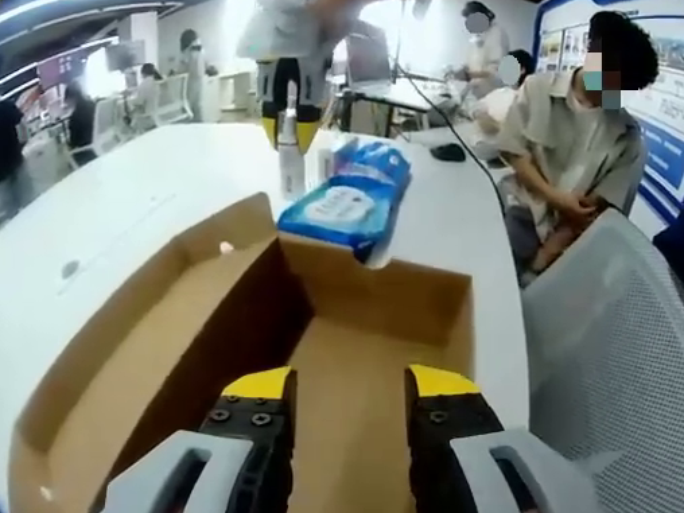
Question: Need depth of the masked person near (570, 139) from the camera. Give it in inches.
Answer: 23.1 inches

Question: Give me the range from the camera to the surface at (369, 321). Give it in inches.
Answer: 9.9 inches

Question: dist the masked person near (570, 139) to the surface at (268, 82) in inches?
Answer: 32.9 inches

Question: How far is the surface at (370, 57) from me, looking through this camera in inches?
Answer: 30.7 inches

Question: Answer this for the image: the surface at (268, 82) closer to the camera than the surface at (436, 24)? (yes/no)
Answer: Yes

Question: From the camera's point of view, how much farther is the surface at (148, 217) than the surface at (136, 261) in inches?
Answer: 3.2 inches

